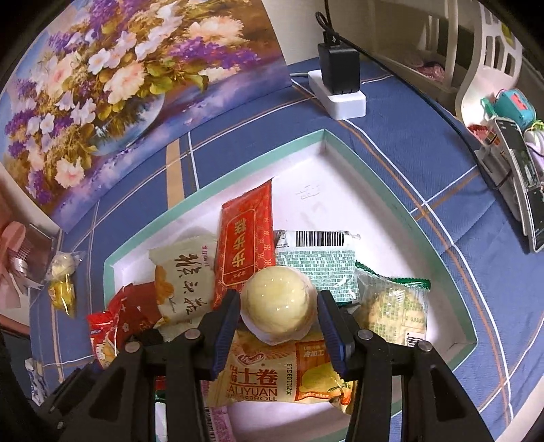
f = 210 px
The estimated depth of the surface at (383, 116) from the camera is 213mm.
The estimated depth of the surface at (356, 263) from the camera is 134mm.
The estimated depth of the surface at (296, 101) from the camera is 261mm.
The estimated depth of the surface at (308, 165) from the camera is 202mm.
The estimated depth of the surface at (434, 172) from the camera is 167mm.
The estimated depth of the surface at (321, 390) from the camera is 97mm.
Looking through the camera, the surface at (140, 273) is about 199mm away.
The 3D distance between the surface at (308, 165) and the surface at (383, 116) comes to 139mm.
